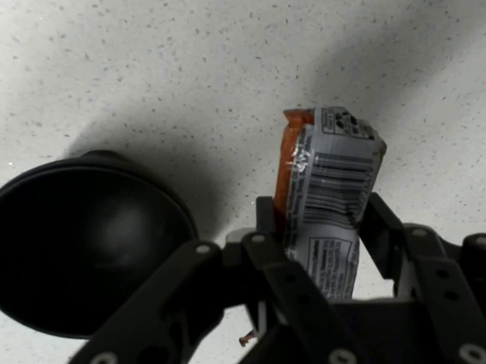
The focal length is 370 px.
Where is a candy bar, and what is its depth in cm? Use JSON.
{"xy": [330, 199], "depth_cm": 14.8}
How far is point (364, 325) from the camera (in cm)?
8.7
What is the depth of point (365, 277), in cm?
35.6
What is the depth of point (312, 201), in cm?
14.8
